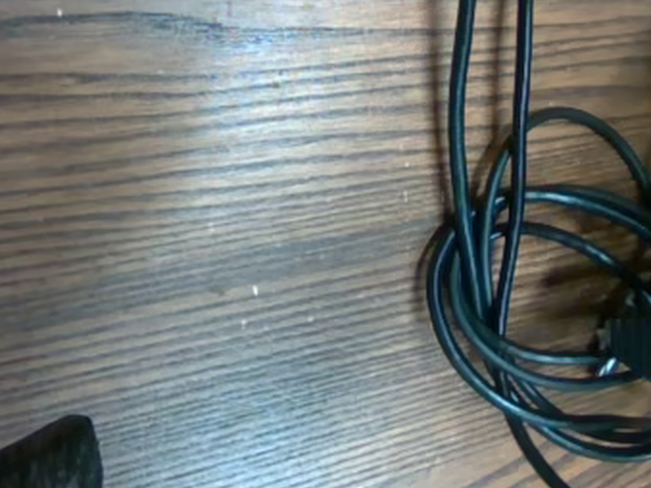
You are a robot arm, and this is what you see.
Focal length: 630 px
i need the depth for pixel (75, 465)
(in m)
0.093
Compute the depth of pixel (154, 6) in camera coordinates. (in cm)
16.4
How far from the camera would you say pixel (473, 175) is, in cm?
19.7
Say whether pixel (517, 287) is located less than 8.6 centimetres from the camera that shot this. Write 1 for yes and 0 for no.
0
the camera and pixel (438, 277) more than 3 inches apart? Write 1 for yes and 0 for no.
1
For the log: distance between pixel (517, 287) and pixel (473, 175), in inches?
1.7
